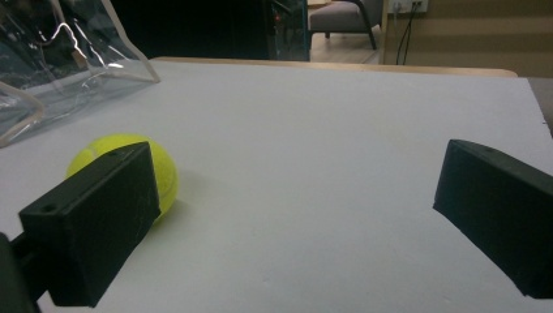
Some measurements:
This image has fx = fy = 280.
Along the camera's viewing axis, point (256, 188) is 223 millimetres out.
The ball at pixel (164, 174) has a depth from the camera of 181 millimetres.
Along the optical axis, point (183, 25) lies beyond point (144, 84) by 726 millimetres.
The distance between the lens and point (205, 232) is 189 millimetres.
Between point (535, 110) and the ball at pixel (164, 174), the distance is 336 millimetres.
